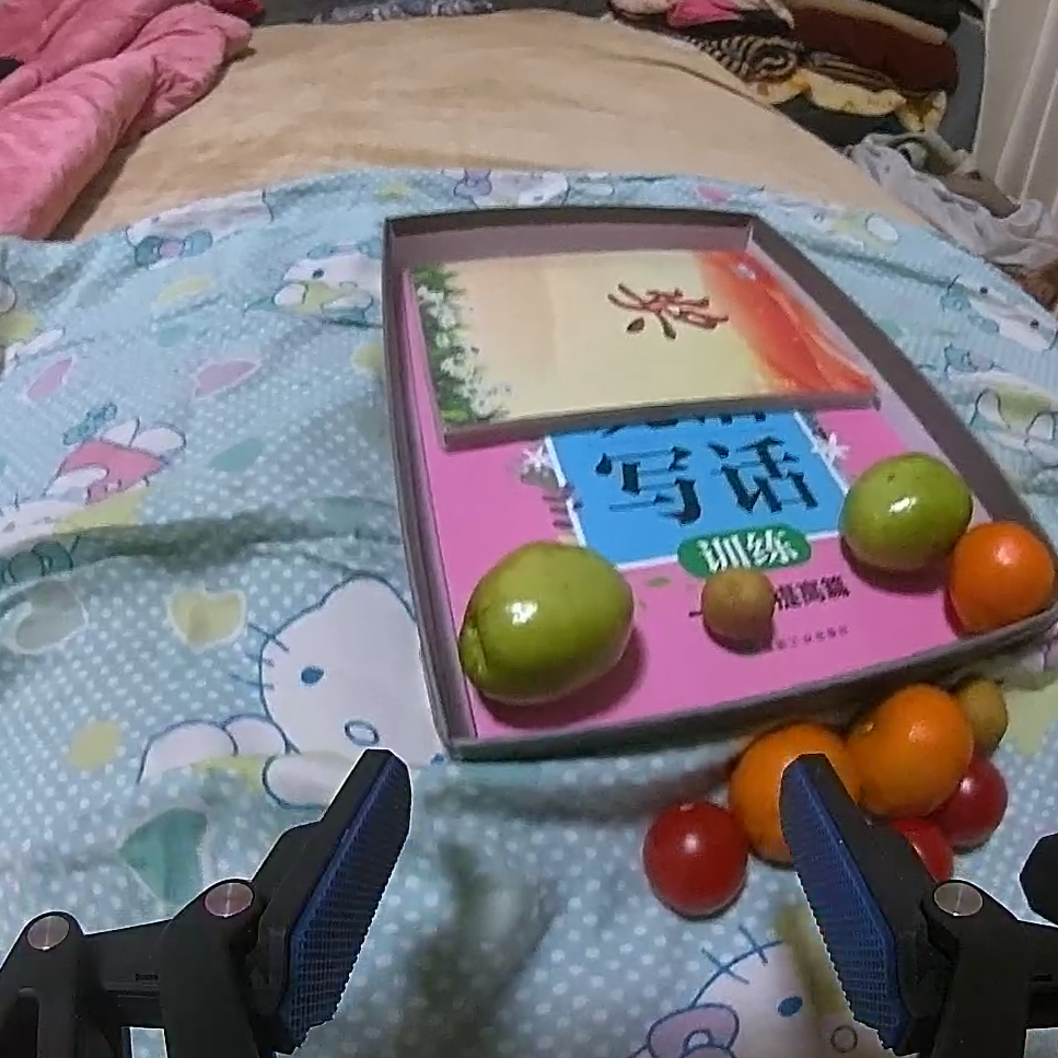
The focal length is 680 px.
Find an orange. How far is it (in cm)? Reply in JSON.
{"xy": [909, 750], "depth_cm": 17.5}
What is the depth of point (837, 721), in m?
0.19
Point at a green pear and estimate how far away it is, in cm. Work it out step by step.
Pixel: (550, 616)
Endpoints: (466, 611), (628, 639)
Span in the image = √((628 − 466)² + (639 − 611)²) = 164 px
True span ≈ 4.3 cm
Depth = focal length × true span / span in the image = 680 × 4.3 / 164 = 17.8 cm
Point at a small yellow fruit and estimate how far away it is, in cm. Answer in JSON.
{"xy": [983, 700], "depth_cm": 19.7}
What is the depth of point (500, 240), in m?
0.33
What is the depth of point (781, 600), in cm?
22.3
